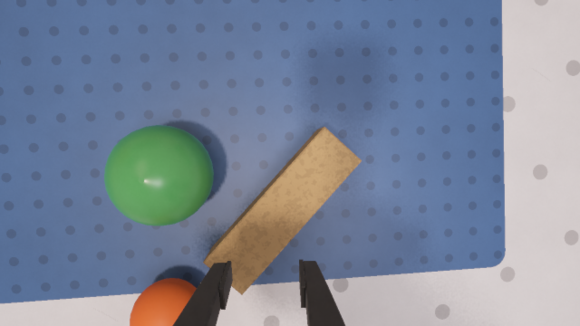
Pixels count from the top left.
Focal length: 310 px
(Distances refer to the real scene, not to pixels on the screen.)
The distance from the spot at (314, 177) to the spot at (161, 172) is 0.083 m.
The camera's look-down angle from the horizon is 86 degrees.
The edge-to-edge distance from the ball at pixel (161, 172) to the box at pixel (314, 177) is 0.022 m.
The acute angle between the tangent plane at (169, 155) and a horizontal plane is 36 degrees.
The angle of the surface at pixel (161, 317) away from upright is 65 degrees.
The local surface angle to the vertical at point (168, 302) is 41 degrees.
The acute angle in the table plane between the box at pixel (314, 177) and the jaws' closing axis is 47 degrees.
